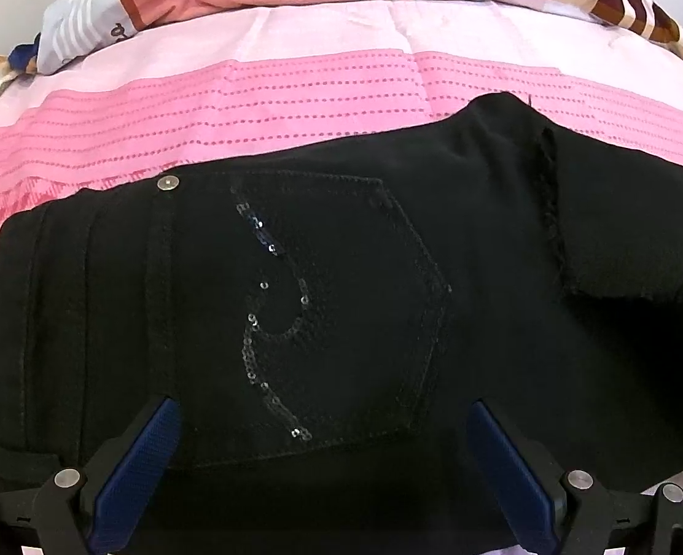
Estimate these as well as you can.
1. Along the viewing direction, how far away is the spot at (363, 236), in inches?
6.4 in
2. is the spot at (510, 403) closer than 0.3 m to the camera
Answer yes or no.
yes
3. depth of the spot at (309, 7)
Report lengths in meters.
0.352 m
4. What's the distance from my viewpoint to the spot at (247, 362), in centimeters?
14.1 cm
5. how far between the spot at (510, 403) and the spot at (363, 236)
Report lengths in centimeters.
9.5 cm
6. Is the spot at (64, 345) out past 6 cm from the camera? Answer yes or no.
yes
